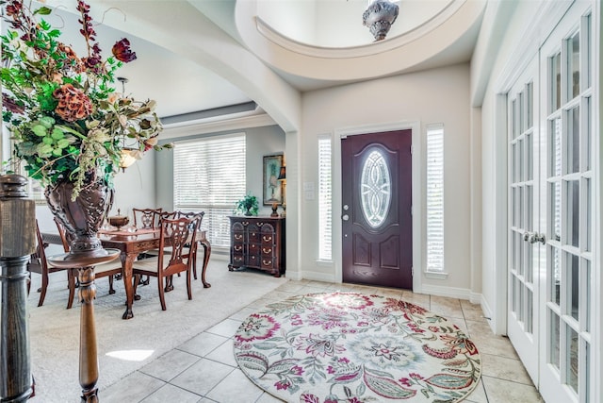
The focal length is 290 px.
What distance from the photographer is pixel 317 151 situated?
14.0 feet

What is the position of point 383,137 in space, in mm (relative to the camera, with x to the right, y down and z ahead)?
(1107, -860, 3830)

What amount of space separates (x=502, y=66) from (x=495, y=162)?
803 mm

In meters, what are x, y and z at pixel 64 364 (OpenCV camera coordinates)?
(-1.75, 1.20, 2.11)

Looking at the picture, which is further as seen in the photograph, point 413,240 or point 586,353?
point 413,240

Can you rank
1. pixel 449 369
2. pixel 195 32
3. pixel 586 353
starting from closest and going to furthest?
pixel 586 353 < pixel 449 369 < pixel 195 32

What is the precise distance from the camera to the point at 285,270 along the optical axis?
4562 mm

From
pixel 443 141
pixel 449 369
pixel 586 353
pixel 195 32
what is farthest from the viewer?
pixel 443 141

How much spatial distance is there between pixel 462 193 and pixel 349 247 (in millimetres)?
1593

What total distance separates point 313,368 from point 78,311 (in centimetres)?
271

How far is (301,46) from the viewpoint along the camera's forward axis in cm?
370

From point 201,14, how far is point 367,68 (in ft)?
6.89

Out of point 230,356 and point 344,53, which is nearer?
point 230,356

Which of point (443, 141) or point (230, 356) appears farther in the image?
point (443, 141)

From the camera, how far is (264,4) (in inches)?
142

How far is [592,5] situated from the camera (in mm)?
1086

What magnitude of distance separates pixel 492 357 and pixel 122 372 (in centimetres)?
274

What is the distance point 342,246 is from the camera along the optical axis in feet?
13.5

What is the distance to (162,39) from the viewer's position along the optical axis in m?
2.48

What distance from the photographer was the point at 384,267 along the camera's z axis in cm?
386

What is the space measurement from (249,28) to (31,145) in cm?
276

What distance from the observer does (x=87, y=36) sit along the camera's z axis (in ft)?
3.42

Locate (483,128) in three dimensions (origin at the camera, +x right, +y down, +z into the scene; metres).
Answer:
(2.00, -0.79, 3.12)
